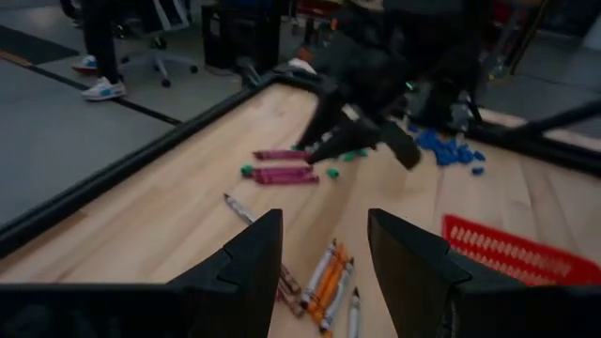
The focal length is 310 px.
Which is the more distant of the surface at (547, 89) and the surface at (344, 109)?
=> The surface at (547, 89) is farther.
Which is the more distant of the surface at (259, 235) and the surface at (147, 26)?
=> The surface at (147, 26) is farther.
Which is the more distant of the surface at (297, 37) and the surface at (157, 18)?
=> The surface at (297, 37) is farther.
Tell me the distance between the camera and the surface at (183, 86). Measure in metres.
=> Approximately 2.57 m.
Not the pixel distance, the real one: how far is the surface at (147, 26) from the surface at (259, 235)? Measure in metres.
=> Roughly 2.86 m.
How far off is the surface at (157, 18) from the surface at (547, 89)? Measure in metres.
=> I get 3.98 m.
